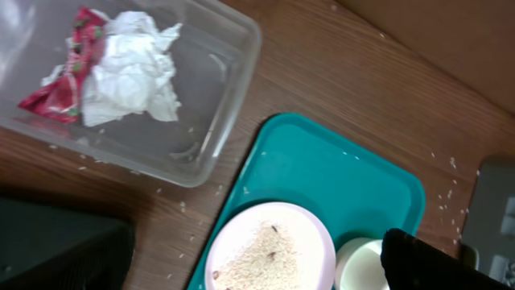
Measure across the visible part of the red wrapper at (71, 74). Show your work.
Real span ≈ 12.8 cm
Endpoints: (45, 116), (105, 21)
Span in pixels = sqrt((105 - 45)^2 + (116 - 21)^2) = 112 px
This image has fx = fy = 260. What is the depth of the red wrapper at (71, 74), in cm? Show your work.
Distance from the camera = focal length * real span / span in pixels = 260 * 12.8 / 112 = 29.7 cm
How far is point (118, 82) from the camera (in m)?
0.294
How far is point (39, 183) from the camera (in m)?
0.314
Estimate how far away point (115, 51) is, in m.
0.306
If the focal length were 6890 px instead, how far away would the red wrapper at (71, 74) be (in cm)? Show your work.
Distance from the camera = focal length * real span / span in pixels = 6890 * 12.8 / 112 = 787.4 cm
